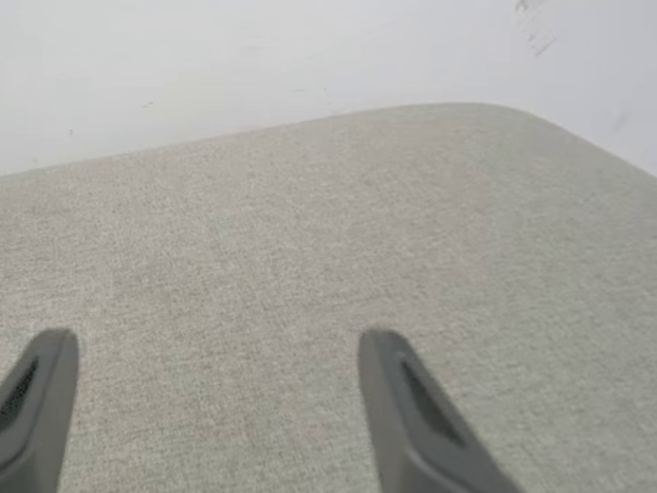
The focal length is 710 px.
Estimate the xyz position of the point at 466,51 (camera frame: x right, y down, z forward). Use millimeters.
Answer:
(124, -179, 701)

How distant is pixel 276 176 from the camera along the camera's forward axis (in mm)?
416

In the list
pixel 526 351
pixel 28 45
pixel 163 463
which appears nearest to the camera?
pixel 163 463

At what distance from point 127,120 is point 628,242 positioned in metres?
0.429

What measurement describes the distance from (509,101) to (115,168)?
440 mm

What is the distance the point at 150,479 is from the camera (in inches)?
8.56

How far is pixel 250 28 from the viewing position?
624 mm

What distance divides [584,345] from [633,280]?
56 millimetres

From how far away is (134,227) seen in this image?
35.6cm

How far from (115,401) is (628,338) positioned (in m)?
0.198

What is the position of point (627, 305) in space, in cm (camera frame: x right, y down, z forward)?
(12.0, 2.5, 30.8)

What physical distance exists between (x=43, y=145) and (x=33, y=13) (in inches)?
4.34

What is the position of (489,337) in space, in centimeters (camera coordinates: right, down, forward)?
(6.2, 3.6, 28.7)

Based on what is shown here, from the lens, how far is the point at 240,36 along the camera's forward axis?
2.046 feet

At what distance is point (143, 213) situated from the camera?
14.64 inches

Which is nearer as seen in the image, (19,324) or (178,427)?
(178,427)

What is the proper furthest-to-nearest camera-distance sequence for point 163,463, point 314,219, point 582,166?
point 582,166
point 314,219
point 163,463

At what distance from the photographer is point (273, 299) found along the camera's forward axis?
0.988 feet

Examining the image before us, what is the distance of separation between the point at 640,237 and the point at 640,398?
0.381 feet

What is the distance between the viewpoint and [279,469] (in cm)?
22.5

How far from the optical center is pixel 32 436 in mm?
80

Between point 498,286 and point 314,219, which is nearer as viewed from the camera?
point 498,286

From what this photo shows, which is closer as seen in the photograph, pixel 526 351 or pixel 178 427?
pixel 178 427
